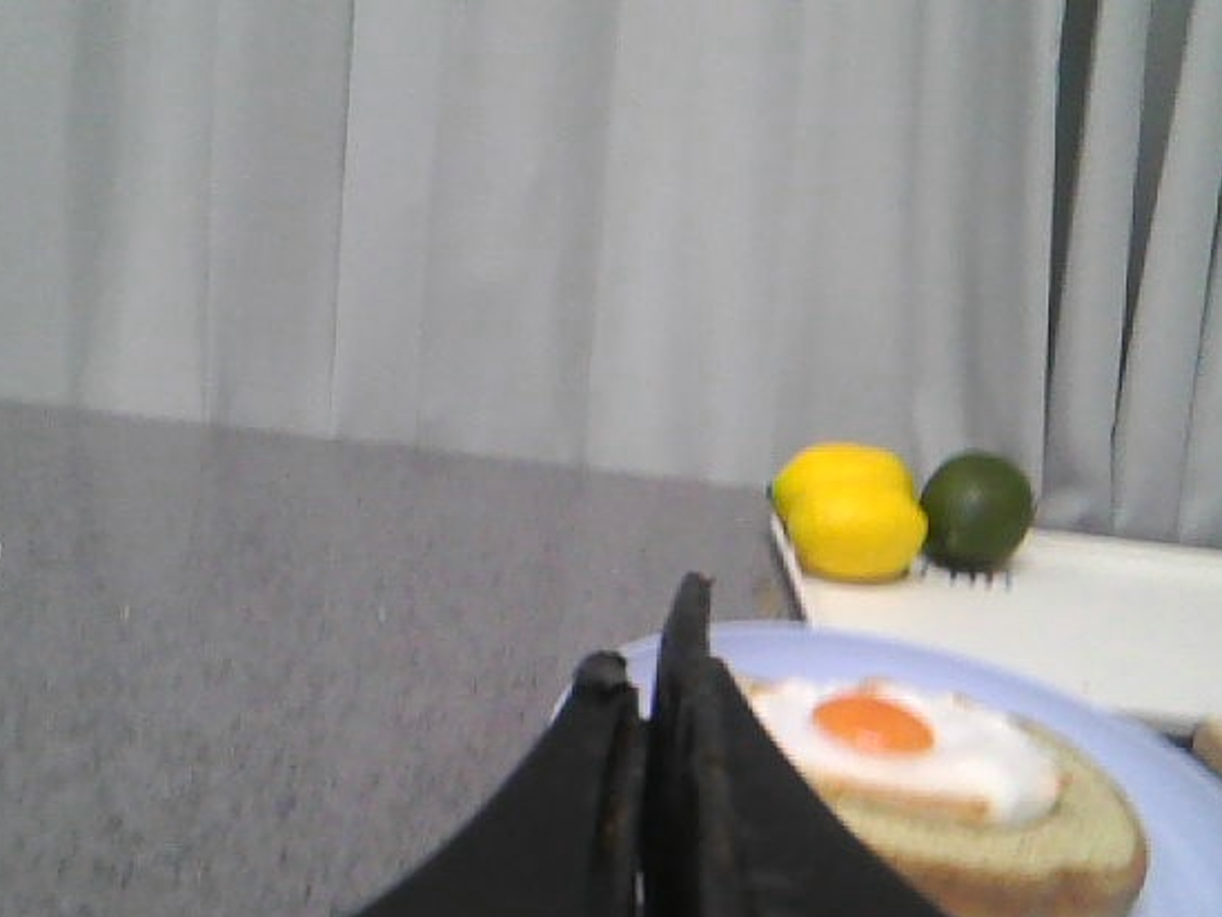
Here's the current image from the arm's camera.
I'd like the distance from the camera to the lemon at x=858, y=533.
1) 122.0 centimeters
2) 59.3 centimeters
2) 59.3 centimeters
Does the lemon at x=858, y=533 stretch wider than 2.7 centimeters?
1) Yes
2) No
1) Yes
